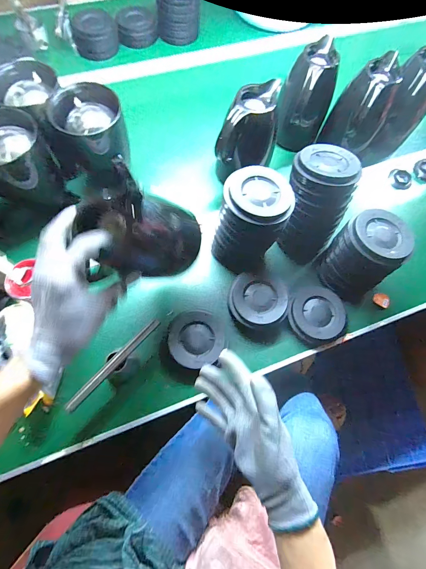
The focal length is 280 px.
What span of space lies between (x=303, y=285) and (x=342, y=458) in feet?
2.423

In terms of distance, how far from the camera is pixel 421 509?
1166mm

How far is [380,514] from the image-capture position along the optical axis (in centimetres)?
121.3

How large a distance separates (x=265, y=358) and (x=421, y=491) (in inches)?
46.62

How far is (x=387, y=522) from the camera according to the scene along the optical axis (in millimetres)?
1192

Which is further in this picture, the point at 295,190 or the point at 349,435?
the point at 349,435

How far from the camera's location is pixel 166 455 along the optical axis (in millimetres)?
468

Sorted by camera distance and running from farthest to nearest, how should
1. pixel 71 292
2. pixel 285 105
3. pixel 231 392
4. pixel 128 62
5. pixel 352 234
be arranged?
pixel 128 62 > pixel 285 105 > pixel 352 234 > pixel 231 392 > pixel 71 292

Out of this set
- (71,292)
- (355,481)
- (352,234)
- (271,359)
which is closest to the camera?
(71,292)

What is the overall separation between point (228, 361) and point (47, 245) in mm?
266

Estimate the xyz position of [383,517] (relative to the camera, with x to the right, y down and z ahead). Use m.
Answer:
(0.723, 0.985, 1.204)

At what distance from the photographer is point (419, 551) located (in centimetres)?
114.4

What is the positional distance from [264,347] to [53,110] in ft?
1.989

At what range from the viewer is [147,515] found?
1.367 feet

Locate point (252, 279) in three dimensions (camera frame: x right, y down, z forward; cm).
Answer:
(8.1, -1.1, 58.1)

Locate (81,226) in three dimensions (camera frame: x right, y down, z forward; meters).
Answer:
(-0.153, -0.067, 0.331)

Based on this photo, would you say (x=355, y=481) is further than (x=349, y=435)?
Yes

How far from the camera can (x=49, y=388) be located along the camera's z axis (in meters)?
0.496

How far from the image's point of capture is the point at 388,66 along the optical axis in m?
0.603

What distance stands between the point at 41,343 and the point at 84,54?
0.950m

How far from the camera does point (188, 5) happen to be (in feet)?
2.743

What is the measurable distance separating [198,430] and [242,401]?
0.123 metres

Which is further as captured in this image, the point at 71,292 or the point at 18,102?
the point at 18,102
